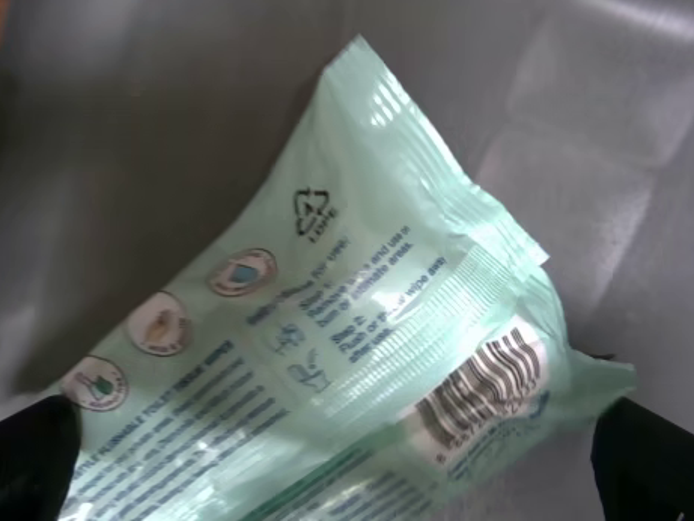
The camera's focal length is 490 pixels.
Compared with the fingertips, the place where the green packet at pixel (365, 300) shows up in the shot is higher.
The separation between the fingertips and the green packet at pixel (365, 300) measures 2.7 centimeters.
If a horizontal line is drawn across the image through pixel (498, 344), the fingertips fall below it.
